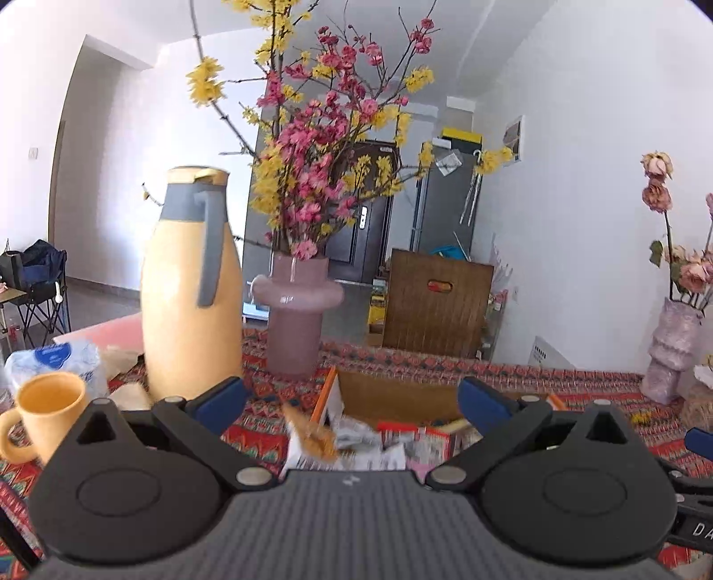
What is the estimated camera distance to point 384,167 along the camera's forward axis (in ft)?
1.701

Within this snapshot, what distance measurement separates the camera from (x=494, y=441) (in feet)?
0.231

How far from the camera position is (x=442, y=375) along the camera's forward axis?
0.617m

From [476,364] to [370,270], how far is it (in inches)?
164.60

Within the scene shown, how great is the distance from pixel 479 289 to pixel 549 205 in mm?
802

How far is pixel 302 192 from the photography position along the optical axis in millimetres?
391

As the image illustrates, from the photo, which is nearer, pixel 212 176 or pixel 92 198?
pixel 212 176

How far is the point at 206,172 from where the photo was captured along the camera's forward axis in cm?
32.3

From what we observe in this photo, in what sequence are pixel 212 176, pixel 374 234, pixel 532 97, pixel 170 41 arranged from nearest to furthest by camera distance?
pixel 212 176 → pixel 532 97 → pixel 170 41 → pixel 374 234

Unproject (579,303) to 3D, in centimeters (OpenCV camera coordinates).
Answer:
(95.2, 2.6, 116.4)

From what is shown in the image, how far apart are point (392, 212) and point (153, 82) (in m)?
3.560

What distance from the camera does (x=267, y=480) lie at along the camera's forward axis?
5.7 cm

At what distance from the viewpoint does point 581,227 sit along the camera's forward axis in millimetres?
1189

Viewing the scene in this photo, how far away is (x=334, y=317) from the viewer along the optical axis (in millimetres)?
3289

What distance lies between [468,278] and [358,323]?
2070 millimetres

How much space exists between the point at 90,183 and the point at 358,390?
3.899m

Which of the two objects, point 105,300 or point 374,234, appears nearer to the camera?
point 105,300

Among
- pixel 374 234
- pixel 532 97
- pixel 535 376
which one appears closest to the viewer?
pixel 535 376

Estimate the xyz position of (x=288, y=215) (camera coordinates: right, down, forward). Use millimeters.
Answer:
(-92, -116, 457)

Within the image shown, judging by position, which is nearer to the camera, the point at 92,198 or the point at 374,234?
the point at 92,198

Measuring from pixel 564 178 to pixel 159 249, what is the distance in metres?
1.707

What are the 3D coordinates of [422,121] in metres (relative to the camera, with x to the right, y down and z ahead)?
(0.939, -2.374, 3.993)

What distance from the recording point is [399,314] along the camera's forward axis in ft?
4.059
